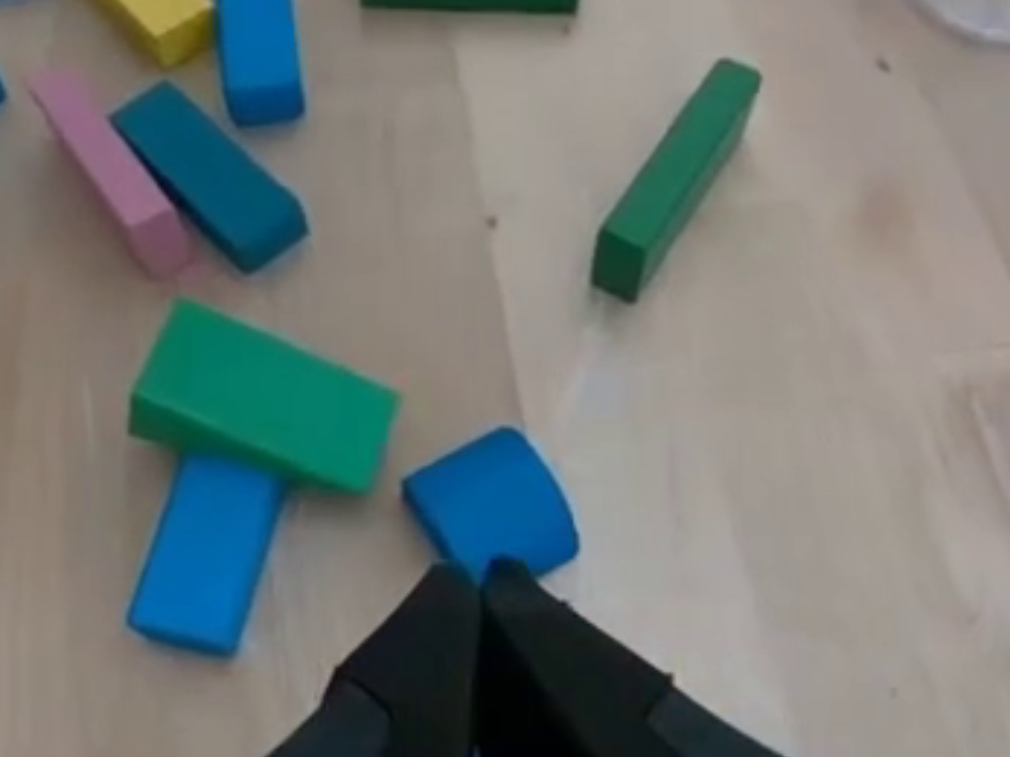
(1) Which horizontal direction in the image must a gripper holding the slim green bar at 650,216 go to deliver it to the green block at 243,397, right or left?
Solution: Left.
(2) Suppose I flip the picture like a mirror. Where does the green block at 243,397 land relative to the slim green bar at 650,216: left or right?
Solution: Right.
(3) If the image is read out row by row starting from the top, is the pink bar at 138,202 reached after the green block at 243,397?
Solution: No.
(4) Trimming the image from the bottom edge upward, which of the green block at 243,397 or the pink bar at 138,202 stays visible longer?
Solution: The pink bar.
